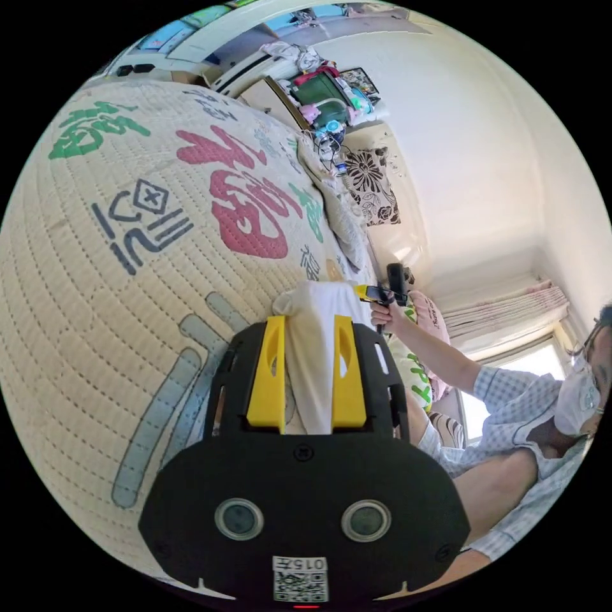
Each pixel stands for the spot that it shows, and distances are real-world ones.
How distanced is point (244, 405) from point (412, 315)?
148.1cm

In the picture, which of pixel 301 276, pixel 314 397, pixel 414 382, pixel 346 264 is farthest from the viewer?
pixel 414 382

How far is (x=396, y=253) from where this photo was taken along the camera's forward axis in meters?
1.641

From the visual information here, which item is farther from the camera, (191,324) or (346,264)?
(346,264)

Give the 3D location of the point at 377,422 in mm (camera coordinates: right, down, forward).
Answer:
(27, 43, 58)

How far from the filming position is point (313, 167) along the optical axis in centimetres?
49.4

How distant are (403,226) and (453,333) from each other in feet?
3.874

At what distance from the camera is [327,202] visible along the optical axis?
1.636ft

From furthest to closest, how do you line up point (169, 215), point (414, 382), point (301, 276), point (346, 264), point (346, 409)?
point (414, 382) > point (346, 264) > point (301, 276) > point (169, 215) > point (346, 409)

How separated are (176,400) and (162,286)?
0.220 feet

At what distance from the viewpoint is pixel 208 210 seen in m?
0.129

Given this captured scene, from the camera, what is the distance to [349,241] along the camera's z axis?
53.9 cm

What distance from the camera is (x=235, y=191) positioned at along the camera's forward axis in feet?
0.545

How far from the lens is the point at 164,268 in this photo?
0.088 meters

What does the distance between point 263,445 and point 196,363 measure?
7.4cm

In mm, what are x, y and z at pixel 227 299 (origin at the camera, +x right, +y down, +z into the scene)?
(-62, -10, 130)

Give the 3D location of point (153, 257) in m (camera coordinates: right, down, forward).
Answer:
(-0.095, -0.033, 0.082)

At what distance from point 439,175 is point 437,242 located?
69.4 centimetres

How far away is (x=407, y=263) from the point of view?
5.577 ft

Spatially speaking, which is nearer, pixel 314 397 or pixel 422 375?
pixel 314 397

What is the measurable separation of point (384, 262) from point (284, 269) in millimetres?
1778

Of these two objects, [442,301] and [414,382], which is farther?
[442,301]

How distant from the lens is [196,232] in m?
0.115
